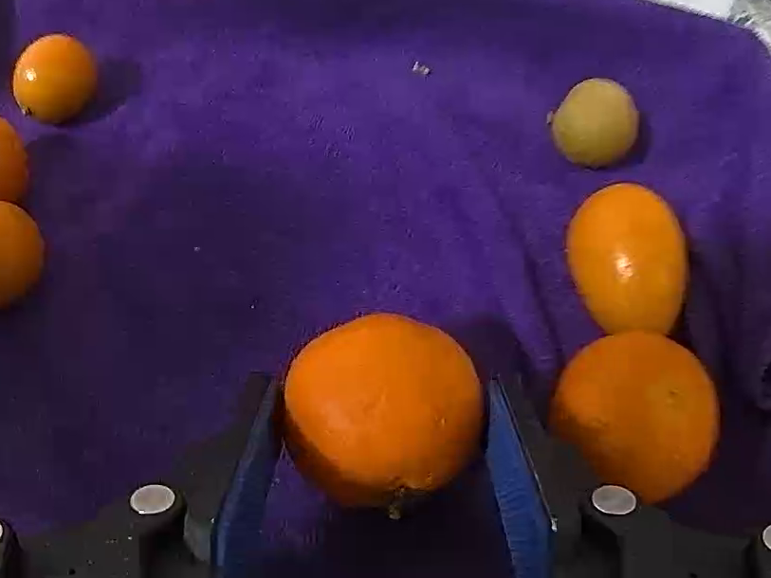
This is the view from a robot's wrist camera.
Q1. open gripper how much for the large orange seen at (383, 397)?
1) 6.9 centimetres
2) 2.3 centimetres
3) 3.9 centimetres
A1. 3

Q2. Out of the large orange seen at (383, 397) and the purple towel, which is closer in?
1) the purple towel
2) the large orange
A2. 2

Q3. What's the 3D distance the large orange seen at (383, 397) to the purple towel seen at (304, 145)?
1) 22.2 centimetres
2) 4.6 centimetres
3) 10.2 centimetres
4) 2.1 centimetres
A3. 3

